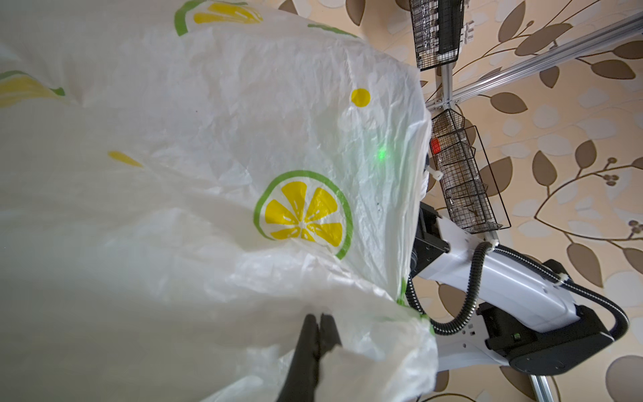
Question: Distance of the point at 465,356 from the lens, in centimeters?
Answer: It's roughly 34.4 cm from the lens.

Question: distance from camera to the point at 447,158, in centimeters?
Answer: Around 76.5 cm.

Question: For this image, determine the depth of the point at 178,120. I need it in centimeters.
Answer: About 15.3 cm.

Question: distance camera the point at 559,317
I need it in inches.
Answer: Roughly 9.6 in.

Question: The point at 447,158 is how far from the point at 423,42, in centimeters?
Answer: Somewhere around 39.3 cm.

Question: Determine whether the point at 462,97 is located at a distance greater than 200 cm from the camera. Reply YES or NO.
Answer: NO

